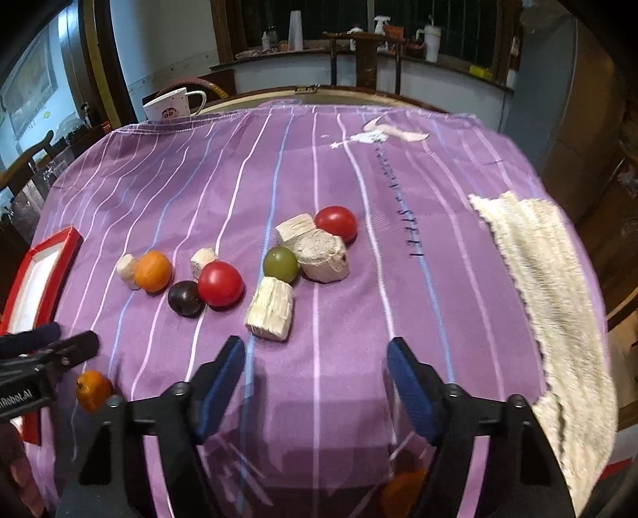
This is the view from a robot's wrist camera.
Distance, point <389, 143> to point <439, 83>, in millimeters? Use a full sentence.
In the real scene, point <389, 143> and point <439, 83> are separated by 1354 mm, point to point.
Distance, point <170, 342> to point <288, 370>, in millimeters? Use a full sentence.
In the real scene, point <170, 342> and point <288, 370> are separated by 90 mm, point to point.
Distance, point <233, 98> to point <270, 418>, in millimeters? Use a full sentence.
In the real scene, point <233, 98> and point <270, 418> are separated by 937 mm, point to point.
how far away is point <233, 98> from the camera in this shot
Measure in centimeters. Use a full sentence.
Point <233, 98> appears at a camera distance of 66.9 cm.
